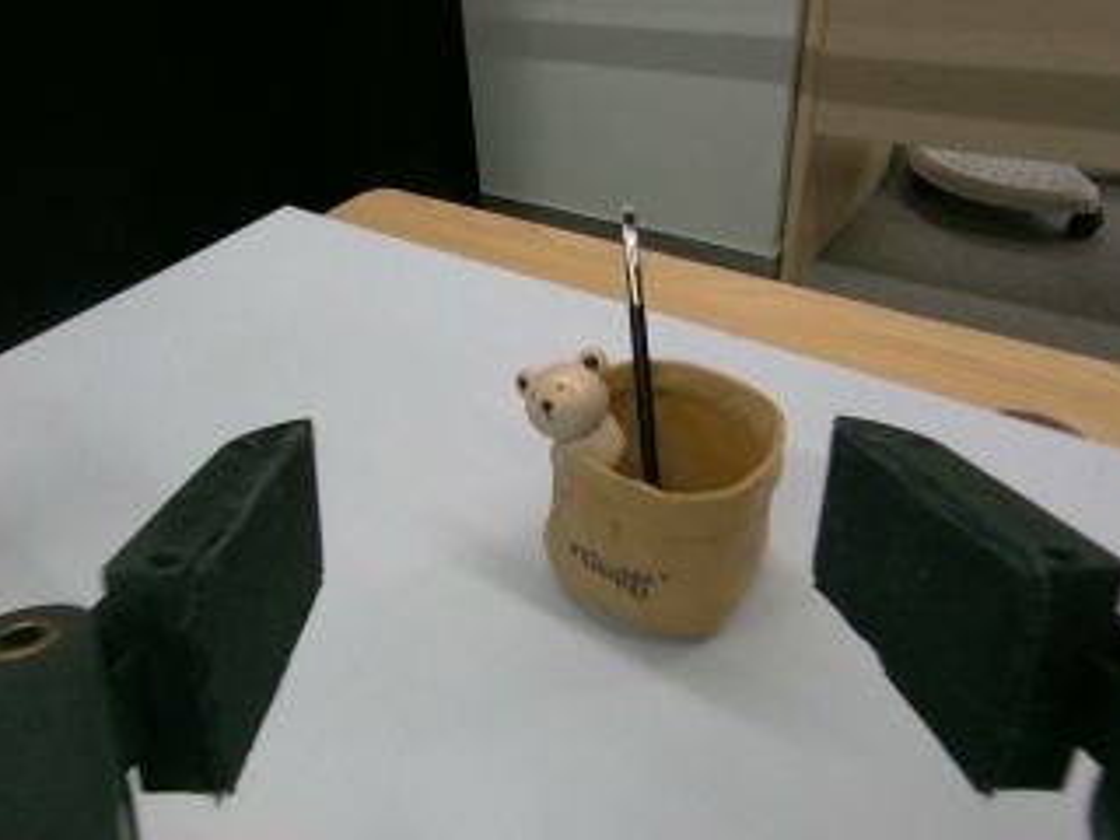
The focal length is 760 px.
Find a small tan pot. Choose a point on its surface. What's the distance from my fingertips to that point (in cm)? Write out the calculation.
Where the fingertips would meet: pixel (565, 464), depth: about 11.2 cm
Small tan pot: pixel (652, 551), depth: about 24.8 cm
Forward = object depth - fingertip depth = 24.8 - 11.2 = 13.6 cm
Right of the fingertips: about 3.9 cm
Down from the fingertips: about 3.6 cm
Straight-line distance = sqrt(forward^2 + right^2 + down^2) = sqrt(13.6^2 + 3.9^2 + 3.6^2) = 14.6 cm
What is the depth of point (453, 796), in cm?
24.5
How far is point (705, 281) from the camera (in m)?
0.505
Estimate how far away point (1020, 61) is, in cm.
115.1
